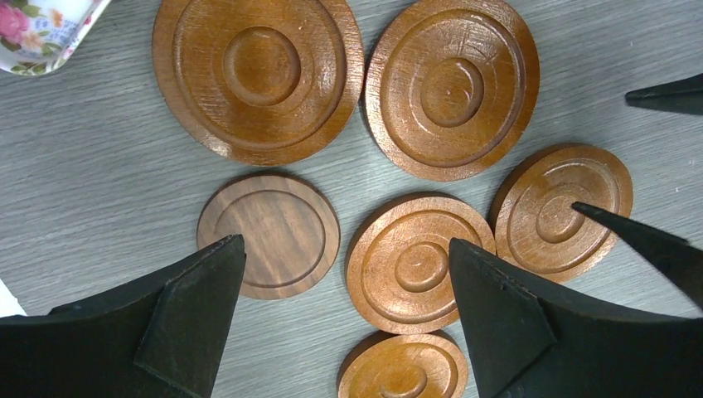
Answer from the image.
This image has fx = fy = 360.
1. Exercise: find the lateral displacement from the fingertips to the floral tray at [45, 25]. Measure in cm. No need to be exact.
left 15 cm
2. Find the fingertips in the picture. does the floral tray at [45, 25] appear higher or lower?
higher
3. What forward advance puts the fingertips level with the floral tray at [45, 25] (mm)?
~98 mm
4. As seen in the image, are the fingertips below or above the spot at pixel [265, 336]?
above
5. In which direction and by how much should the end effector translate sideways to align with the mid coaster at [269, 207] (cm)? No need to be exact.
left 5 cm
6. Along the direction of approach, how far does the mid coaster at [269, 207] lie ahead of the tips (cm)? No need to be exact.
~6 cm
